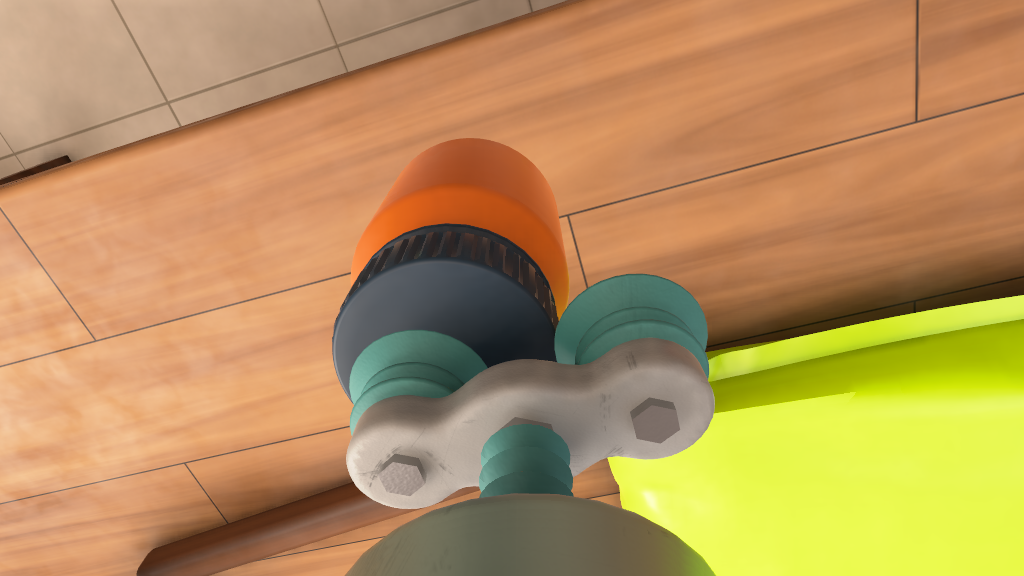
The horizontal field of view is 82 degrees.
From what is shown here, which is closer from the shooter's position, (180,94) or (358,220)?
(358,220)

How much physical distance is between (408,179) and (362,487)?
3.41 inches

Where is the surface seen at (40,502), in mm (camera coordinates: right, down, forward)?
(-399, 182, 503)

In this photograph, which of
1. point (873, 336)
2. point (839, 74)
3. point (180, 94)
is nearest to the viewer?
point (839, 74)

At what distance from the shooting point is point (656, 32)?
12.59 inches

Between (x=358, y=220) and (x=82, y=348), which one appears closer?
(x=358, y=220)

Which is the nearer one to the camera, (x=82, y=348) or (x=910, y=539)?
(x=910, y=539)

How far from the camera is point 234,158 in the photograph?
35.9cm

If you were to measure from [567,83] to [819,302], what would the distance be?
22.0 cm

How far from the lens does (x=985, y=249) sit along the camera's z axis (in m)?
0.371

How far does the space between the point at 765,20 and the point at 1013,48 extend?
0.134 m

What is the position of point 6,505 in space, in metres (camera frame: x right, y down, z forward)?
(-0.431, 0.185, 0.506)

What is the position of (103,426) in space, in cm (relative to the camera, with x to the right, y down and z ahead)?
(-31.7, 10.8, 46.1)

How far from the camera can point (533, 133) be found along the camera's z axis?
1.138ft

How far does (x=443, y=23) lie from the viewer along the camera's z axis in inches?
39.77

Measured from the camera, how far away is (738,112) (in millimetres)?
338

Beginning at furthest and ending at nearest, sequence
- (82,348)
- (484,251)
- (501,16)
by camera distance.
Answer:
1. (501,16)
2. (82,348)
3. (484,251)

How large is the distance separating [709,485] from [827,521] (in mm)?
76

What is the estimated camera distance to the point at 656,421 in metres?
0.104

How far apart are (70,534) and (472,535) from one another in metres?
0.627

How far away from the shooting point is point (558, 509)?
64mm

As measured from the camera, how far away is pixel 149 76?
3.497 ft

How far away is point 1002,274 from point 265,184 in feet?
1.535
